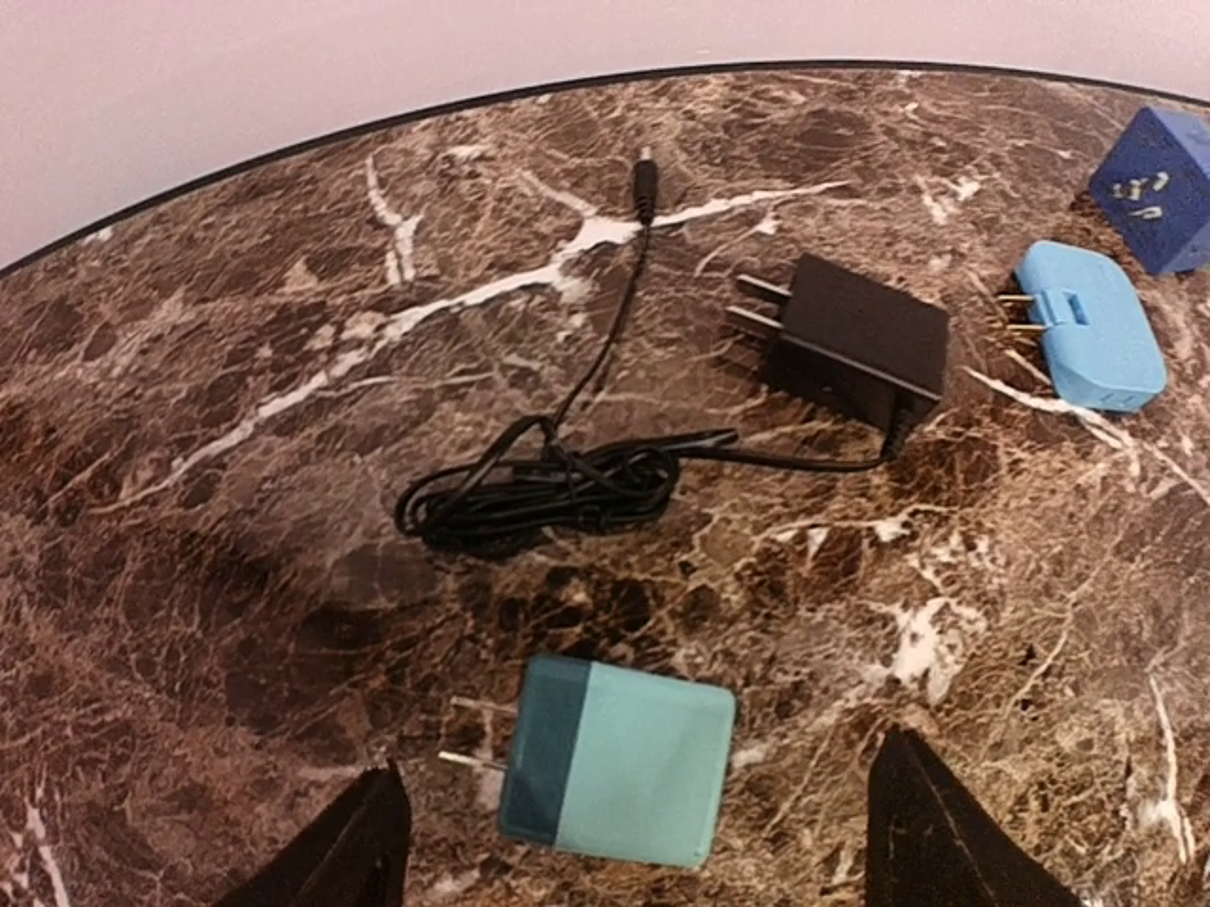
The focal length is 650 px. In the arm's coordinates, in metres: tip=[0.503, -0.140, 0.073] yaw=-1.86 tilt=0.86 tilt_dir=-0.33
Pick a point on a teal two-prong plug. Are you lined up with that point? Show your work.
Teal two-prong plug: pixel (615, 760)
Where the gripper would land if lowered vertically: (598, 788)
Error right in the picture ≈ 0.003 m
Error up in the picture ≈ 0.006 m
Picture right, in the arm's axes = (cos(yaw), sin(yaw)) = (cos(-1.86), sin(-1.86)) = (-0.285, -0.958)
Picture up, in the arm's axes = (-sin(yaw), cos(yaw)) = (0.958, -0.285)
Move = error right × picture right + error up × picture up = 0.003 × (-0.285, -0.958) + 0.006 × (0.958, -0.285) = (0.005, -0.005) m
New position = tip + move = (0.503, -0.140) + (0.005, -0.005) = (0.508, -0.145) m
Distance to move = √(0.005² + (-0.005)²) = 0.007 m
Lined up (within 0.02 m)? 0.007 < 0.02, so yes
